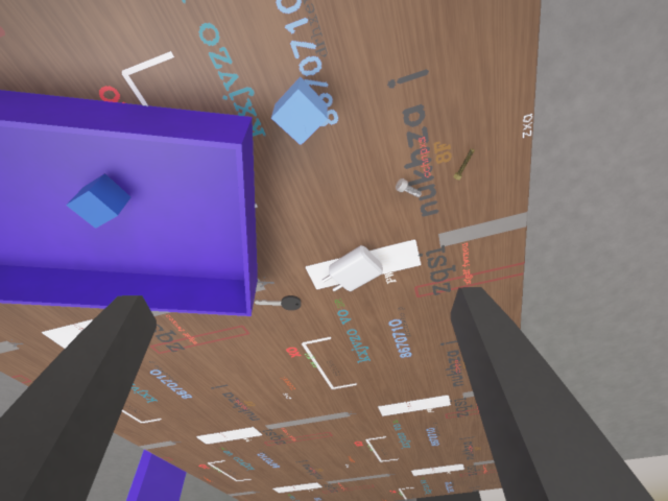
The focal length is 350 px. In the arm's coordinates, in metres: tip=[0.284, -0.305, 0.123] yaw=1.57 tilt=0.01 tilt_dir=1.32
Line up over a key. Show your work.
Key: pixel (285, 303)
Going straight down, the gripper lands at: (314, 84)
Gap right in the image ≈ -0.048 m
Gap up in the image ≈ -0.244 m
Image right, in the arm's axes = (cos(yaw), sin(yaw)) = (cos(1.57), sin(1.57)) = (0.001, 1.000)
Image up, in the arm's axes = (-sin(yaw), cos(yaw)) = (-1.000, 0.001)
Move = gap right * image right + gap up * image up = -0.048 * (0.001, 1.000) + (-0.244) * (-1.000, 0.001) = (0.244, -0.048) m
Target = tip + move = (0.284, -0.305) + (0.244, -0.048) = (0.528, -0.353) m
Length of the move = sqrt(0.244^2 + (-0.048)^2) = 0.249 m
Lined up already (within 0.02 m)? 0.249 >= 0.02, so no
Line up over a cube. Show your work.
Cube: pixel (300, 111)
Going straight down, the gripper lands at: (314, 84)
Gap right in the image ≈ -0.010 m
Gap up in the image ≈ -0.009 m
Image right, in the arm's axes = (cos(yaw), sin(yaw)) = (cos(1.57), sin(1.57)) = (0.001, 1.000)
Image up, in the arm's axes = (-sin(yaw), cos(yaw)) = (-1.000, 0.001)
Move = gap right * image right + gap up * image up = -0.010 * (0.001, 1.000) + (-0.009) * (-1.000, 0.001) = (0.009, -0.010) m
Target = tip + move = (0.284, -0.305) + (0.009, -0.010) = (0.293, -0.315) m
Length of the move = sqrt(0.009^2 + (-0.010)^2) = 0.013 m
Lined up already (within 0.02 m)? 0.013 < 0.02, so yes
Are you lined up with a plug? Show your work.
Plug: pixel (354, 269)
Going straight down, the gripper lands at: (314, 84)
Gap right in the image ≈ 0.032 m
Gap up in the image ≈ -0.177 m
Image right, in the arm's axes = (cos(yaw), sin(yaw)) = (cos(1.57), sin(1.57)) = (0.001, 1.000)
Image up, in the arm's axes = (-sin(yaw), cos(yaw)) = (-1.000, 0.001)
Move = gap right * image right + gap up * image up = 0.032 * (0.001, 1.000) + (-0.177) * (-1.000, 0.001) = (0.177, 0.032) m
Target = tip + move = (0.284, -0.305) + (0.177, 0.032) = (0.461, -0.273) m
Length of the move = sqrt(0.177^2 + 0.032^2) = 0.180 m
Lined up (within 0.02 m)? 0.180 >= 0.02, so no
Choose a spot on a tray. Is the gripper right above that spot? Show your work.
Tray: pixel (160, 220)
Going straight down, the gripper lands at: (314, 84)
Gap right in the image ≈ -0.154 m
Gap up in the image ≈ -0.118 m
Image right, in the arm's axes = (cos(yaw), sin(yaw)) = (cos(1.57), sin(1.57)) = (0.001, 1.000)
Image up, in the arm's axes = (-sin(yaw), cos(yaw)) = (-1.000, 0.001)
Move = gap right * image right + gap up * image up = -0.154 * (0.001, 1.000) + (-0.118) * (-1.000, 0.001) = (0.118, -0.154) m
Target = tip + move = (0.284, -0.305) + (0.118, -0.154) = (0.402, -0.459) m
Length of the move = sqrt(0.118^2 + (-0.154)^2) = 0.194 m
Lined up (within 0.02 m)? 0.194 >= 0.02, so no
